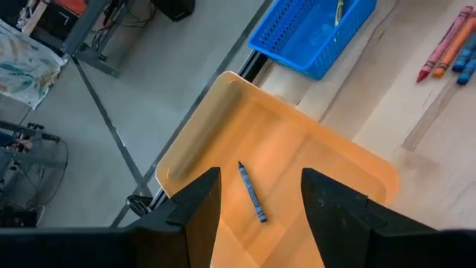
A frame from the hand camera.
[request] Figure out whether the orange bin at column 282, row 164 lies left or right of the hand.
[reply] right
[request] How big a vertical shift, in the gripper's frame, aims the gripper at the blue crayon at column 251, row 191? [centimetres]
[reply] down: 12.2 cm
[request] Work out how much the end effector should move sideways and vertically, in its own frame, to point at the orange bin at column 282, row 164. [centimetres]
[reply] right: 4.5 cm / down: 8.6 cm
